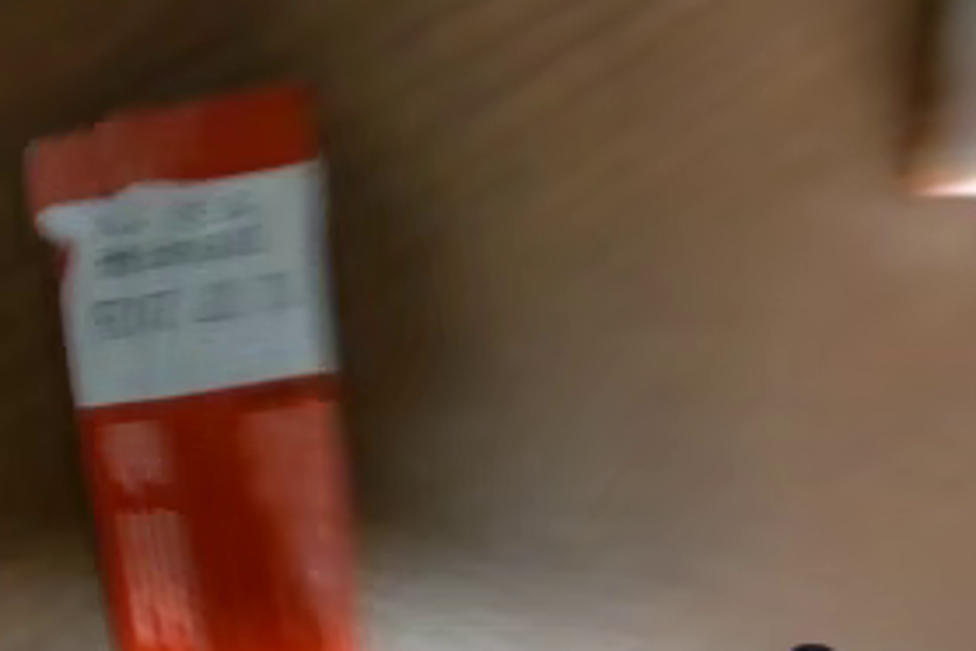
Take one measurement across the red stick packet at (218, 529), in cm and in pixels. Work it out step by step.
Actual size ≈ 2.9 cm
Endpoints: (100, 550), (349, 507)
Apparent size = √((349 - 100)² + (550 - 507)²) = 253 px
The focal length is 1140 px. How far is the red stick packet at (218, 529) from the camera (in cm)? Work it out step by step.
Distance = focal length × actual size / apparent size = 1140 × 2.9 / 253 = 13.1 cm
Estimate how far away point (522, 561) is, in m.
0.14
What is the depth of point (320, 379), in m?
0.13
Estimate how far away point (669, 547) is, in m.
0.14
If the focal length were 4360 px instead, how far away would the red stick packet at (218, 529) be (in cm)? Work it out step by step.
Distance = focal length × actual size / apparent size = 4360 × 2.9 / 253 = 50.0 cm
